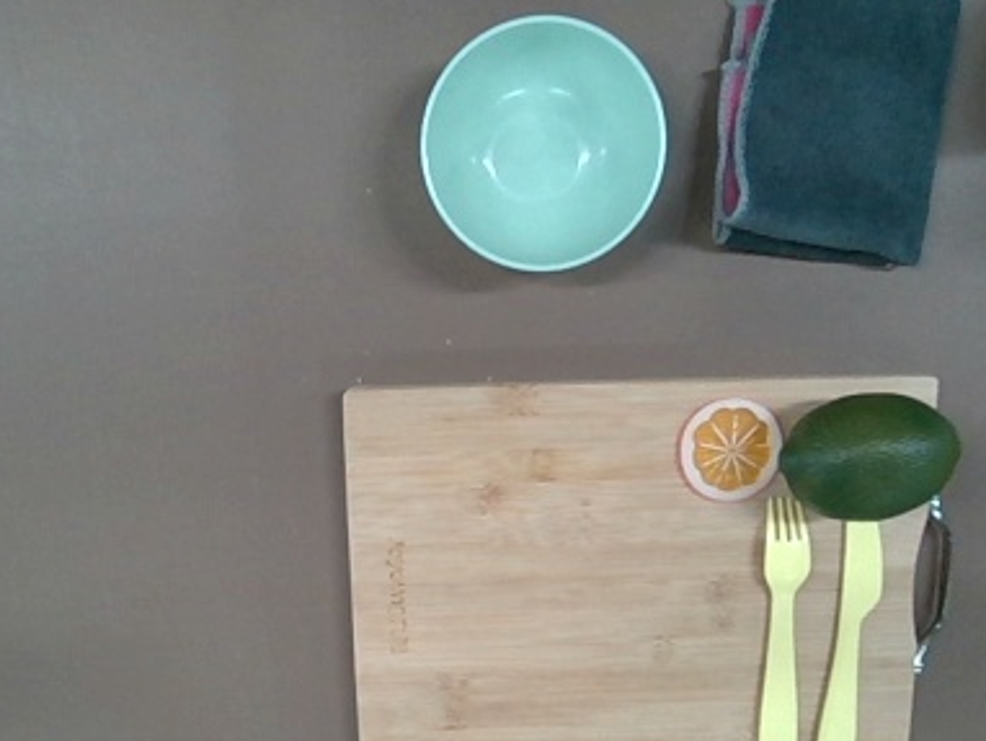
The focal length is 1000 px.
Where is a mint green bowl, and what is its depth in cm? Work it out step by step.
Pixel: (540, 143)
Endpoints: (543, 16), (543, 272)
Size in pixels = 272 - 16 = 256 px
Physical size ≈ 12.3 cm
Depth = focal length × physical size / size in pixels = 1000 × 12.3 / 256 = 48.0 cm
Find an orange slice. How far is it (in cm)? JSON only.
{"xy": [731, 447], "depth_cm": 55.0}
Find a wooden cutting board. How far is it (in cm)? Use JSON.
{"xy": [556, 584], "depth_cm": 57.2}
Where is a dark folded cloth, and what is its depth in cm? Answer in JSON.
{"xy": [842, 112], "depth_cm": 51.1}
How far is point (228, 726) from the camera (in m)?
0.610
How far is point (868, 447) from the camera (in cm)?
49.5
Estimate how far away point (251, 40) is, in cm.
52.9
